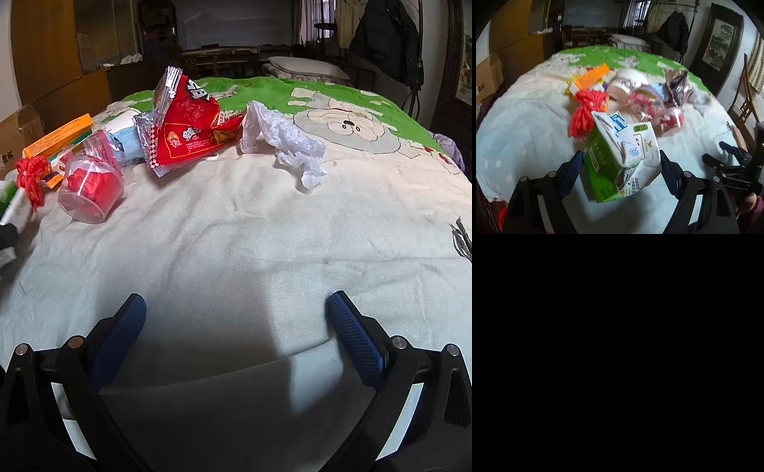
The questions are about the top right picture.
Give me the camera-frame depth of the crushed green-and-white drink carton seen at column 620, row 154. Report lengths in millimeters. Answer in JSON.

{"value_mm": 78}

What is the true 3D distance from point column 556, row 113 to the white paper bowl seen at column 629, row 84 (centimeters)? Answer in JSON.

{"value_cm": 13.9}

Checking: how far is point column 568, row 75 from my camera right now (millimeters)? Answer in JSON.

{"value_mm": 257}

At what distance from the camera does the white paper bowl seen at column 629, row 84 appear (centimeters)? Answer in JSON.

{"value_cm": 19.7}

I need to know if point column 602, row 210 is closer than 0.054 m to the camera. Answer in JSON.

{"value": false}

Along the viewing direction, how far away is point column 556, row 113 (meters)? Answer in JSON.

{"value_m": 0.166}

